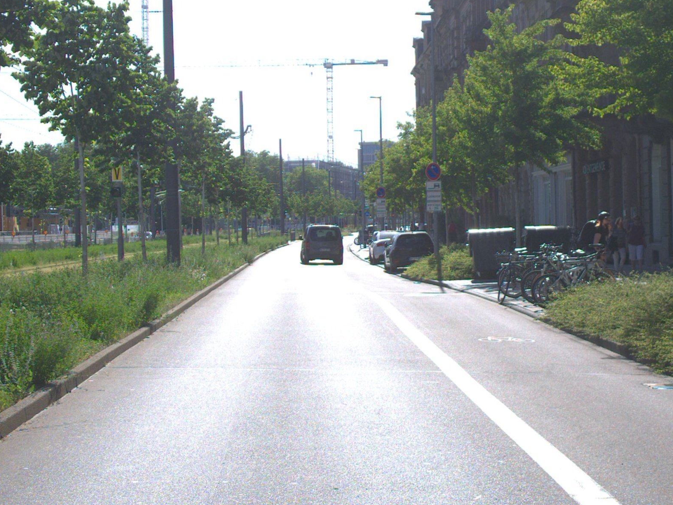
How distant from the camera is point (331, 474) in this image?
9.37m

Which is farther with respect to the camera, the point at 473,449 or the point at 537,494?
the point at 473,449

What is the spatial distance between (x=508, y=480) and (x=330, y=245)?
189 ft

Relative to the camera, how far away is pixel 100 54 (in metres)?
24.2

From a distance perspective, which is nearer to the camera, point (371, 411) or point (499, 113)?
point (371, 411)

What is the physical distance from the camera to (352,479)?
9265 mm

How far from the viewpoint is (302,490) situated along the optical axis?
344 inches

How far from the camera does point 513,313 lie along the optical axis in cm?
2725

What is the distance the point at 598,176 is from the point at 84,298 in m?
38.6

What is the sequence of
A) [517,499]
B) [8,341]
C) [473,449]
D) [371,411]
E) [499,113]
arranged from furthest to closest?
[499,113], [8,341], [371,411], [473,449], [517,499]

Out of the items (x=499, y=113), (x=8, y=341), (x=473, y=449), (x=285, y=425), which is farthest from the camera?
(x=499, y=113)

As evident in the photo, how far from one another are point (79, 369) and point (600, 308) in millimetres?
10517

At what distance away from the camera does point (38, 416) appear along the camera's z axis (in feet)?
37.9

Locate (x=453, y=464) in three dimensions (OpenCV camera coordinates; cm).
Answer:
(79, 141, 988)

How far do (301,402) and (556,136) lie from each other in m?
29.7

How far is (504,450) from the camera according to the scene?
10508 mm

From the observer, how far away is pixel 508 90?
44394mm

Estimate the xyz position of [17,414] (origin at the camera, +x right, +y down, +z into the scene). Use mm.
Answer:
(-2473, 1245, 11331)

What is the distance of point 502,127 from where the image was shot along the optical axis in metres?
43.7

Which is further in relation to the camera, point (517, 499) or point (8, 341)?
point (8, 341)

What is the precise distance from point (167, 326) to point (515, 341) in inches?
202

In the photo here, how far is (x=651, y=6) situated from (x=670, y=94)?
1444mm

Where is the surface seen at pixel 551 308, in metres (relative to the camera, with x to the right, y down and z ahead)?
(4.04, 1.05, 27.55)
